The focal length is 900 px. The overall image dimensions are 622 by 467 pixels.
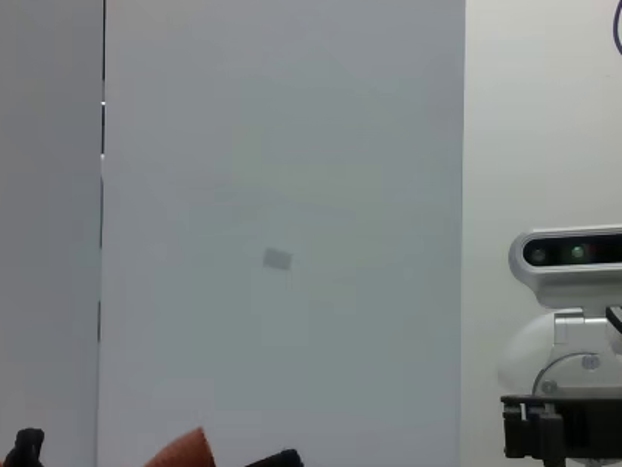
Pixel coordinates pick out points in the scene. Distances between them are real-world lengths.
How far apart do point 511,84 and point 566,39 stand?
15.9 centimetres

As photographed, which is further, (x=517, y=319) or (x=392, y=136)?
(x=517, y=319)

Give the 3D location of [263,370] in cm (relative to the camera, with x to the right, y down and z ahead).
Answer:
(-5.1, 14.9, 97.5)

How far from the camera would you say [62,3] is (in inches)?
35.05

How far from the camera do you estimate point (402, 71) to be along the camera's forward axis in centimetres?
98.6

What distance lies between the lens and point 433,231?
0.983 meters

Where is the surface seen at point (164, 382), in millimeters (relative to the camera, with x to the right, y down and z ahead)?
(-159, 162, 972)

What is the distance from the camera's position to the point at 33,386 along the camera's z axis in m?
0.843

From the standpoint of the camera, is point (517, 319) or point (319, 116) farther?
point (517, 319)

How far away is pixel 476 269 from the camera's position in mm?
2256

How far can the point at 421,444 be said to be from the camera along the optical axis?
3.197ft

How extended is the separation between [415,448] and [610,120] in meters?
1.440

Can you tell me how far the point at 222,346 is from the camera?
975 millimetres

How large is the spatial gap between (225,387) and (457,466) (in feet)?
0.855

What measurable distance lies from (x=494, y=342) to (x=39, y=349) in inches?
62.26

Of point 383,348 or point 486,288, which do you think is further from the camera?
point 486,288

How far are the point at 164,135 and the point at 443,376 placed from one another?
1.312 feet

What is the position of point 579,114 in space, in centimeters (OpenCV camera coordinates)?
(63.5, -28.2, 220.2)

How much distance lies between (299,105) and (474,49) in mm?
1363

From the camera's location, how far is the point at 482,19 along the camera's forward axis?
88.11 inches

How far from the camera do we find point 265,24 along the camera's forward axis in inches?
38.74
